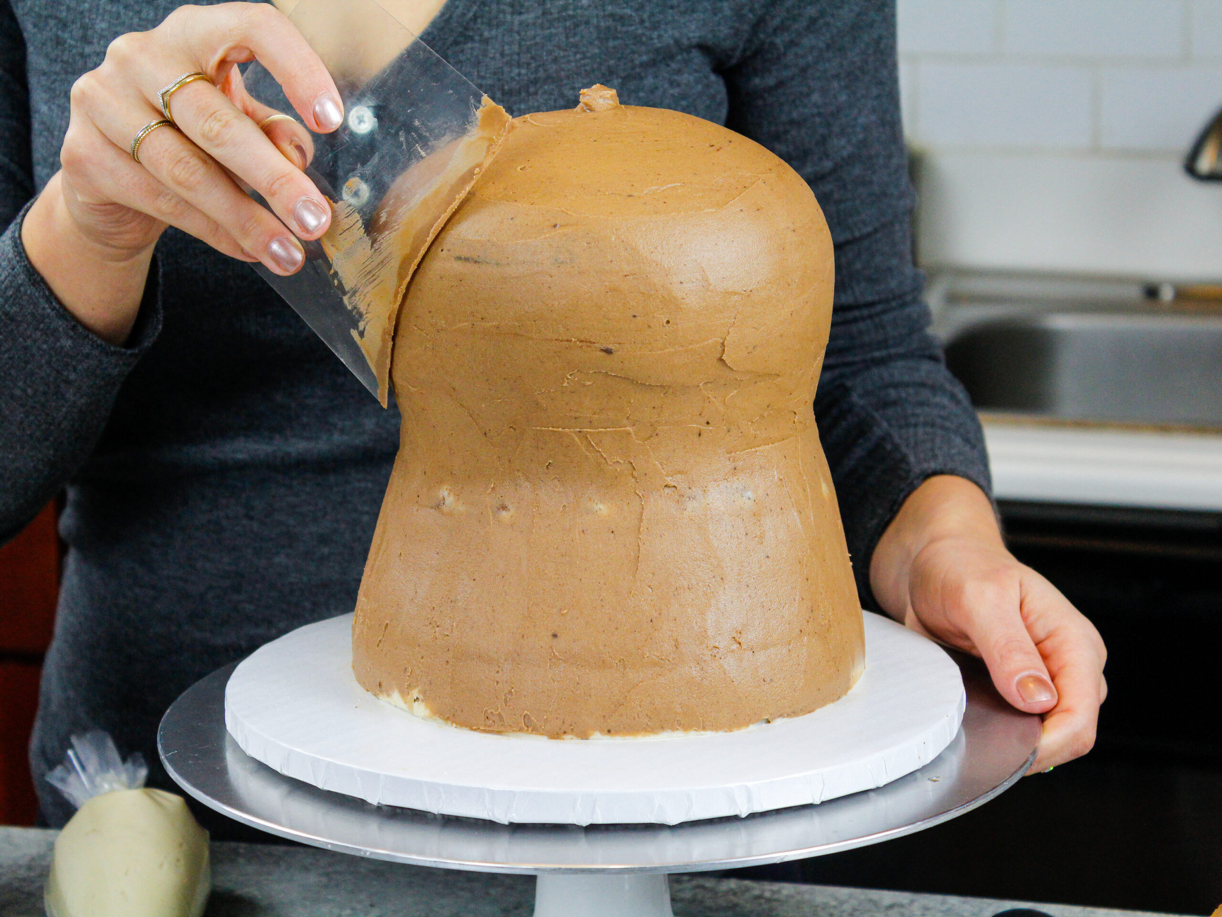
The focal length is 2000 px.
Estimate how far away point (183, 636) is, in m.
0.873
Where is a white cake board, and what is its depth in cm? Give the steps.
Position in the image: (592, 773)
Edge pixels: (237, 742), (946, 742)
Size in the image = 946 - 237 = 709 px
Real size ~ 22.6 cm
Distance = focal length * real size / size in the image = 2000 * 22.6 / 709 = 63.8 cm
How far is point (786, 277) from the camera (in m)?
0.668
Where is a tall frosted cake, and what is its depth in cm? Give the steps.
Position in the image: (616, 444)
Edge pixels: (587, 737), (645, 111)
Size in the image = sqrt((645 - 587)**2 + (737 - 111)**2) = 629 px
Real size ~ 20.8 cm
Distance = focal length * real size / size in the image = 2000 * 20.8 / 629 = 66.1 cm
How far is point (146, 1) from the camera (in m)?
0.804
